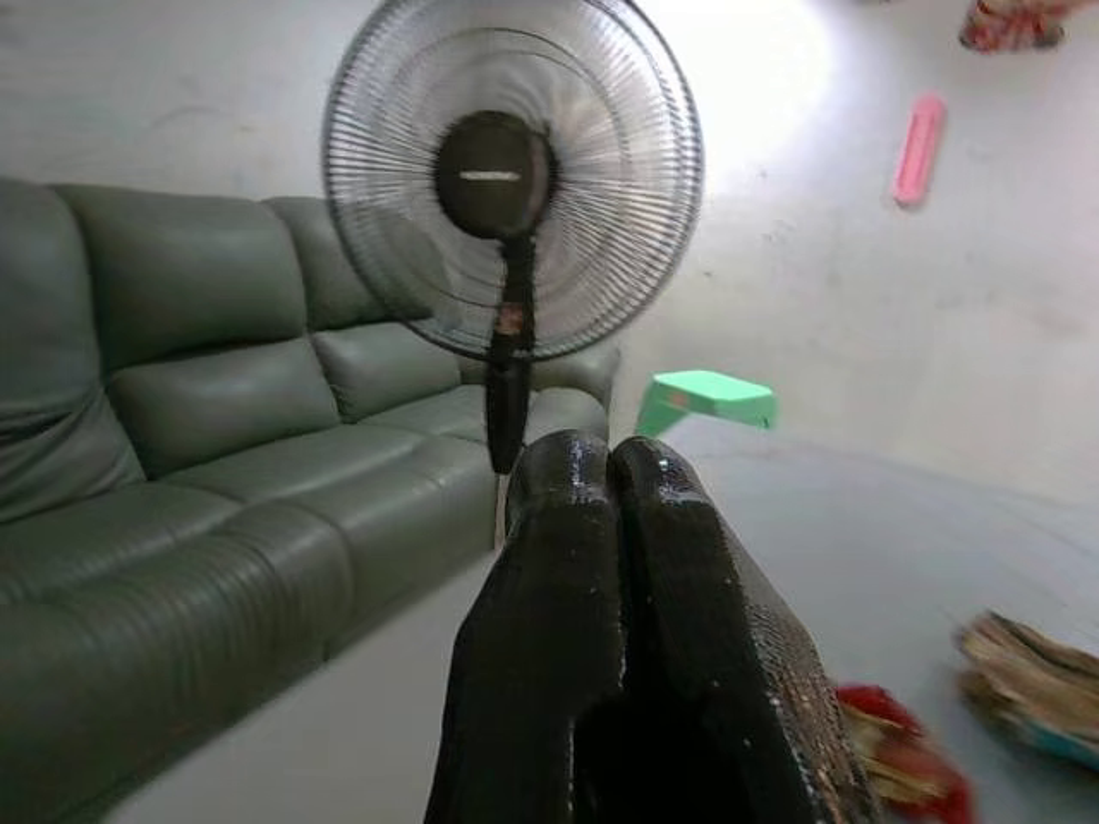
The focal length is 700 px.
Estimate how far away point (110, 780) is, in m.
0.85
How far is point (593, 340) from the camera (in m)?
0.82
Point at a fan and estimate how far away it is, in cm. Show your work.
Pixel: (512, 141)
Edge pixels: (371, 290), (681, 74)
Span in pixels = sqrt((681 - 371)^2 + (290 - 74)^2) = 378 px
True span: about 41.1 cm
Depth = focal length * true span / span in pixels = 700 * 41.1 / 378 = 76.1 cm
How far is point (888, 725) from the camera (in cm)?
31.6
